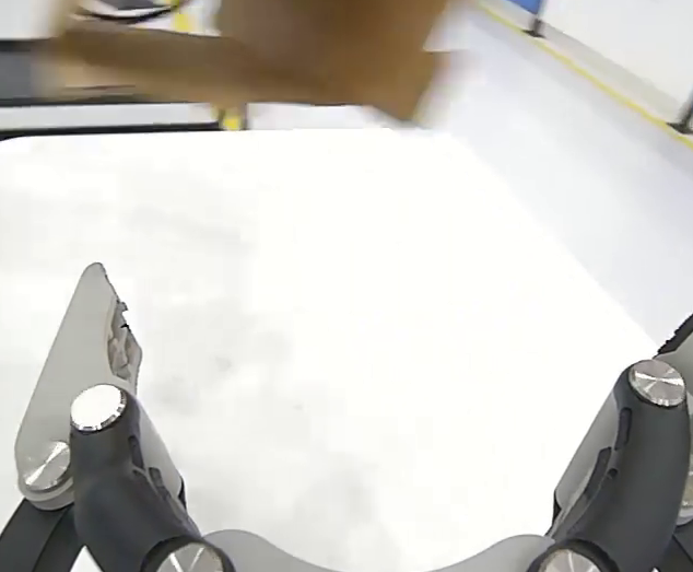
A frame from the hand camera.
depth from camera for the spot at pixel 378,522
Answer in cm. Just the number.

34.9

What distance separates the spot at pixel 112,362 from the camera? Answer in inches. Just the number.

4.1

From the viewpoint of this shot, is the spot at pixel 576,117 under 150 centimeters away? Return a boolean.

false

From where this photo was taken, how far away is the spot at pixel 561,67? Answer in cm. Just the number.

310.5

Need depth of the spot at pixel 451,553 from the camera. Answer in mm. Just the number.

340

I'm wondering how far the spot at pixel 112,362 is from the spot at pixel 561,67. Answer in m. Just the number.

3.562

